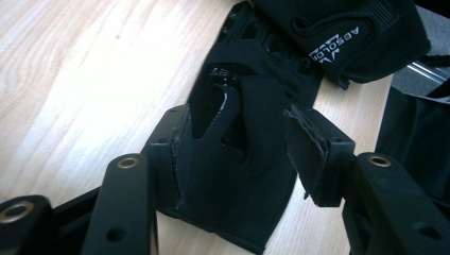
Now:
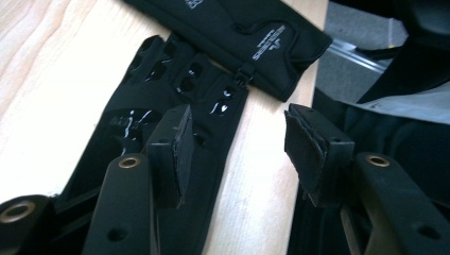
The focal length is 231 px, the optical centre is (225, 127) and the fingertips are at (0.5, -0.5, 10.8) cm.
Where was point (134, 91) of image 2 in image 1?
[230, 48]
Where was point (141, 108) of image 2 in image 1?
[238, 63]
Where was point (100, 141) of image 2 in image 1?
[203, 89]
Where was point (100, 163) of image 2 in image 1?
[207, 107]
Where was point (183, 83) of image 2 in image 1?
[271, 45]
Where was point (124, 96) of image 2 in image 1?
[222, 51]
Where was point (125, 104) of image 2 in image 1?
[223, 59]
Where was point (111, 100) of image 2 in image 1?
[210, 54]
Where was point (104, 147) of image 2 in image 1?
[208, 93]
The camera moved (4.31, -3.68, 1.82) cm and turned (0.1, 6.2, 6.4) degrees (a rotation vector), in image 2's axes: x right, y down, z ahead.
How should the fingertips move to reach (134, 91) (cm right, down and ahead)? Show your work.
In image 1: (230, 48)
Lens distortion: small
Without the rotation = (230, 48) rotated by (-0.1, -6.2, -6.4) degrees = (196, 49)
Shift in x = 196 - 134 = 62 px
Pixels from centre = 196 - 225 = -29 px
Depth = (focal length × move right - pixels from centre × move ahead) / shift = (231 × 4.31 - (-29) × 1.82) / 62 = (995.61 - (-52.78)) / 62 = 1048.39 / 62 = 16.9 cm
Right of the camera = (x - centre x) × depth / focal length = (134 - 225) × 16.9 / 231 = -6.7 cm
Down from the camera = (y - centre y) × depth / focal length = (91 - 127) × 16.9 / 231 = -2.6 cm
From the fingertips = (right, down, depth) - fingertips = (-6.7, -2.6, 16.9) - (0.5, -0.5, 10.8) = (-7.2, -2.1, 6.1) cm
Between the fingers? no
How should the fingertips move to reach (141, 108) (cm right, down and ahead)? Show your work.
In image 1: (238, 63)
Lens distortion: small
Without the rotation = (238, 63) rotated by (-0.1, -6.2, -6.4) degrees = (206, 64)
Shift in x = 206 - 141 = 65 px
Pixels from centre = 206 - 225 = -19 px
Depth = (focal length × move right - pixels from centre × move ahead) / shift = (231 × 4.31 - (-19) × 1.82) / 65 = (995.61 - (-34.58)) / 65 = 1030.19 / 65 = 15.8 cm
Right of the camera = (x - centre x) × depth / focal length = (141 - 225) × 15.8 / 231 = -5.7 cm
Down from the camera = (y - centre y) × depth / focal length = (108 - 127) × 15.8 / 231 = -1.3 cm
From the fingertips = (right, down, depth) - fingertips = (-5.7, -1.3, 15.8) - (0.5, -0.5, 10.8) = (-6.2, -0.8, 5.0) cm
Between the fingers? no
